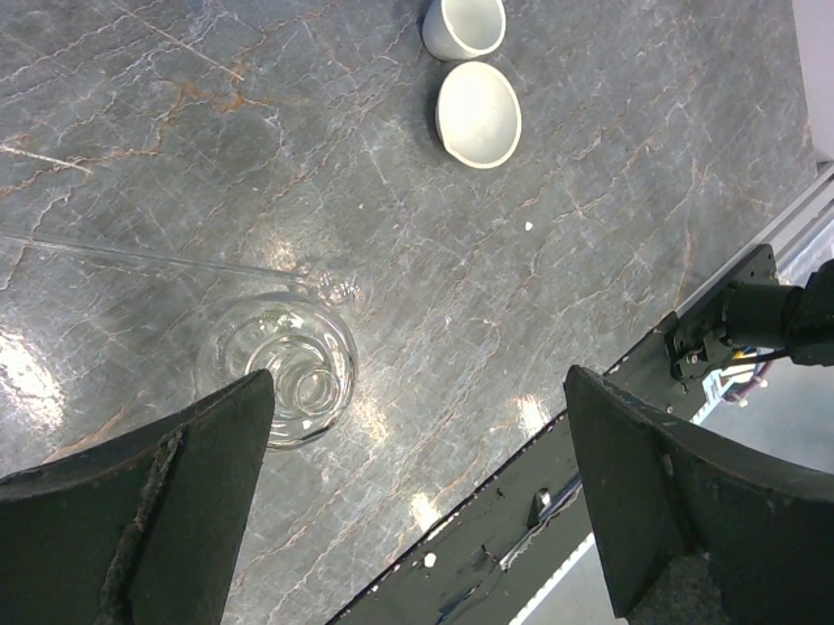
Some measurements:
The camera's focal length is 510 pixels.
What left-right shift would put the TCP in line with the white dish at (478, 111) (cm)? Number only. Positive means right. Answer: 3.8
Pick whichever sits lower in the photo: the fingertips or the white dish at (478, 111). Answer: the fingertips
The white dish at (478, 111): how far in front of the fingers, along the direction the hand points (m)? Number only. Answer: 0.232
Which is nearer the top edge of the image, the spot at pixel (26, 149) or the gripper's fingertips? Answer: the spot at pixel (26, 149)
